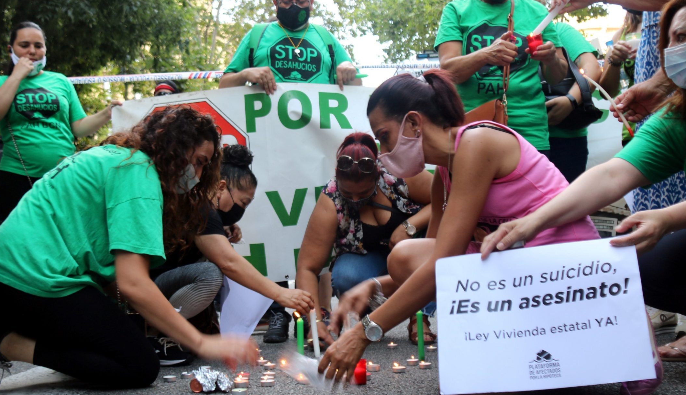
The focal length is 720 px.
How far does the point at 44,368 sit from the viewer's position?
3.59 meters

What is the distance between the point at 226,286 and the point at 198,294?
183mm

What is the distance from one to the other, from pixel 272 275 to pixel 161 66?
971cm

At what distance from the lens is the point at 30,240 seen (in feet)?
9.22

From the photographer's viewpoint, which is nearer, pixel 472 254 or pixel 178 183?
pixel 472 254

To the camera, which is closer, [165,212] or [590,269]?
[590,269]

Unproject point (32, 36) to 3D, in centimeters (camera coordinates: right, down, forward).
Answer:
(-211, -110, 487)

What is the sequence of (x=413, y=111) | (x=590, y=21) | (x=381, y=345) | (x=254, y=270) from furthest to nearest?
(x=590, y=21) → (x=381, y=345) → (x=254, y=270) → (x=413, y=111)

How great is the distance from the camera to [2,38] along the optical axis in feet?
36.5

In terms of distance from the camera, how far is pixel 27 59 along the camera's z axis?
4754 millimetres

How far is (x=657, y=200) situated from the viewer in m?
3.76

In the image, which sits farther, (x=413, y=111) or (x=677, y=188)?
(x=677, y=188)

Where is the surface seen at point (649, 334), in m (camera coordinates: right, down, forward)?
(0.93, 0.41, 2.20)

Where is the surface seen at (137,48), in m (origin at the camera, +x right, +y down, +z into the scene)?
(-3.60, -2.62, 12.59)

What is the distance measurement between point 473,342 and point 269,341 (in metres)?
2.28

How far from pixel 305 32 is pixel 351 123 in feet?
2.54

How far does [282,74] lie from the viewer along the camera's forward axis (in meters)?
5.26

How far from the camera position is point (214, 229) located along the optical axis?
3631 millimetres

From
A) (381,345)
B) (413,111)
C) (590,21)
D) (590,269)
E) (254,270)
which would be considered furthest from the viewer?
(590,21)

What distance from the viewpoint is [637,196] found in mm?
4066

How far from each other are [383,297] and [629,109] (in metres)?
1.36

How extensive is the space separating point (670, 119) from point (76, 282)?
2346 millimetres

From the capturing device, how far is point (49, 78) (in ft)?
16.3
